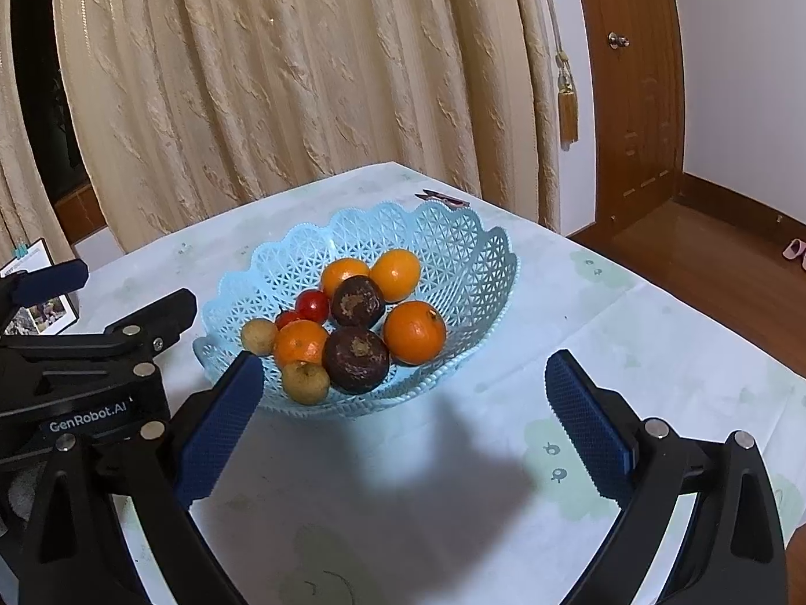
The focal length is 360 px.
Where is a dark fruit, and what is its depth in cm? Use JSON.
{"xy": [354, 358], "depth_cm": 19.6}
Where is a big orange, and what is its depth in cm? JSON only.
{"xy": [300, 340], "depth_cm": 21.0}
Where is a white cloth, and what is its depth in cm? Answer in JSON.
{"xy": [432, 513], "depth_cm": 13.2}
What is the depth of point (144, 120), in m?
0.553
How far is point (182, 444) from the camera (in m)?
0.059
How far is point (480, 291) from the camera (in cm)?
23.3
